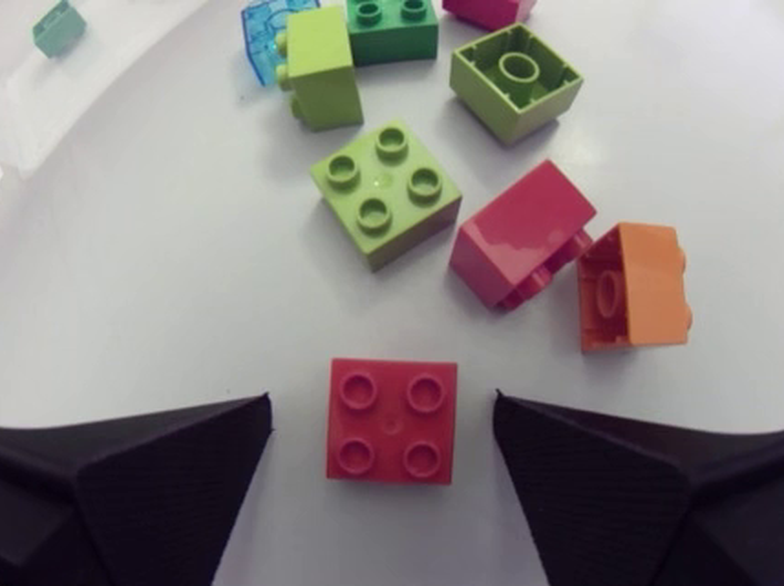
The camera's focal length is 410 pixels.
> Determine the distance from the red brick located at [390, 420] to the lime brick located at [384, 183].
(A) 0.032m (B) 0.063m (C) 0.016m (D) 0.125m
B
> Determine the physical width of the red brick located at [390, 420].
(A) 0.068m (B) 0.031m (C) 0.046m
B
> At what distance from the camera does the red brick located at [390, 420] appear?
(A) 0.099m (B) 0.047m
A
